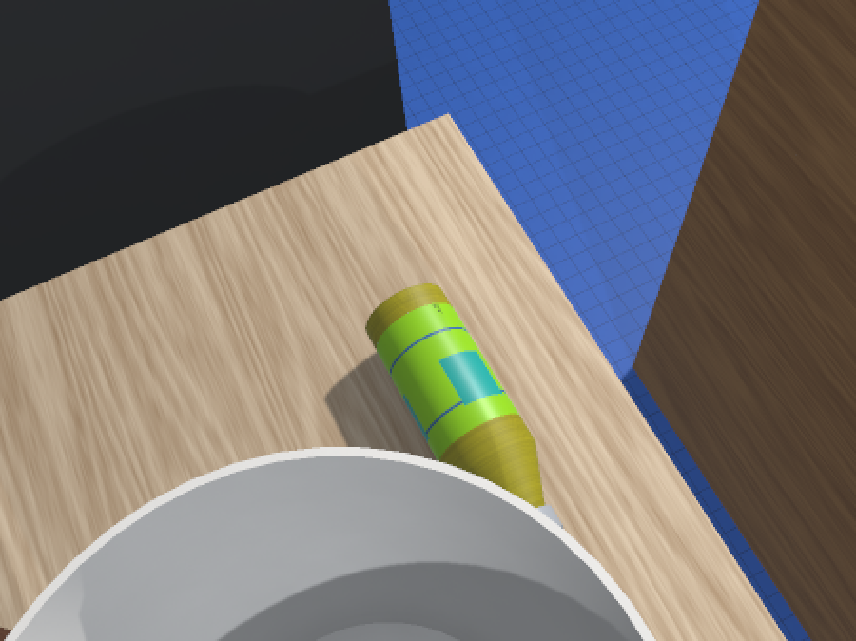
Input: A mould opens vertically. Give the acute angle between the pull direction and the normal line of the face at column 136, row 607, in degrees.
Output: 82
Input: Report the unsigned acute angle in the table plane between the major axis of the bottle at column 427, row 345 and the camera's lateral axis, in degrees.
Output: 62
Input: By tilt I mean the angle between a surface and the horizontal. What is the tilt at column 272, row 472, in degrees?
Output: 86
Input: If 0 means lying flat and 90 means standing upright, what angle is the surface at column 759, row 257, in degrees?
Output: 90
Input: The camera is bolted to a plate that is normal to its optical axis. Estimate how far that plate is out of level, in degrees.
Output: 28
